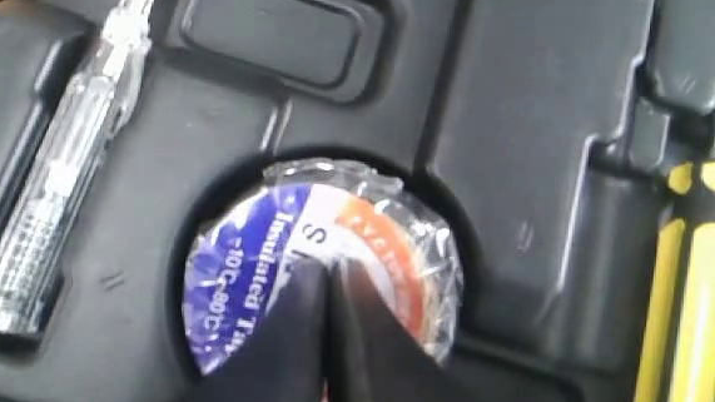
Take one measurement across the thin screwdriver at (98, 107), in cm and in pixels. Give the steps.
Real size: about 1.4 cm
Edges: (65, 92), (128, 121)
Size in the image = sqrt((128 - 65)^2 + (121 - 92)^2) = 69 px
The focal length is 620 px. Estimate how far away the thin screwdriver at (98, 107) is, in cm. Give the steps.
Distance = focal length * real size / size in the image = 620 * 1.4 / 69 = 12.6 cm
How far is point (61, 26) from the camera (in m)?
0.129
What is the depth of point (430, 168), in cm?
13.1
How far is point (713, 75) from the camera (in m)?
0.144
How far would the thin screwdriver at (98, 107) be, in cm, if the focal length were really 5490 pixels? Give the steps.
Distance = focal length * real size / size in the image = 5490 * 1.4 / 69 = 111.4 cm
